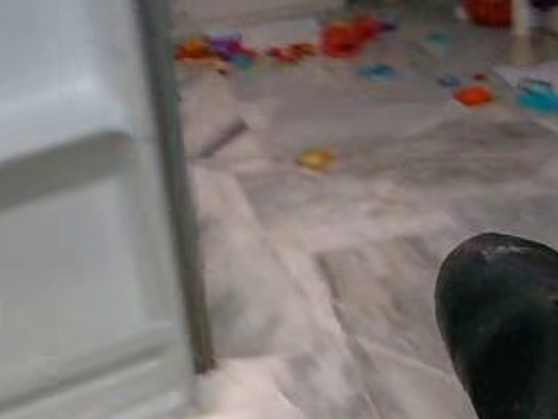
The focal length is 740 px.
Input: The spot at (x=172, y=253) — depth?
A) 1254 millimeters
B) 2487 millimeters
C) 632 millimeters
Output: C) 632 millimeters
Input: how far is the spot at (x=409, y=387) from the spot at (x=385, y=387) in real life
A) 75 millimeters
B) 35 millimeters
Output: B) 35 millimeters
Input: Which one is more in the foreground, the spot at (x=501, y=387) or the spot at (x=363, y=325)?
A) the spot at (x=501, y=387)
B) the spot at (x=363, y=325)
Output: A) the spot at (x=501, y=387)
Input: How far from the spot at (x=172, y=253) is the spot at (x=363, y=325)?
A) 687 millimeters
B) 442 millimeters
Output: A) 687 millimeters
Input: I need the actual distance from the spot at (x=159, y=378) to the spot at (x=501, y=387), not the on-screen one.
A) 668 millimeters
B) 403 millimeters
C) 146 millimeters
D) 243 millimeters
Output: A) 668 millimeters
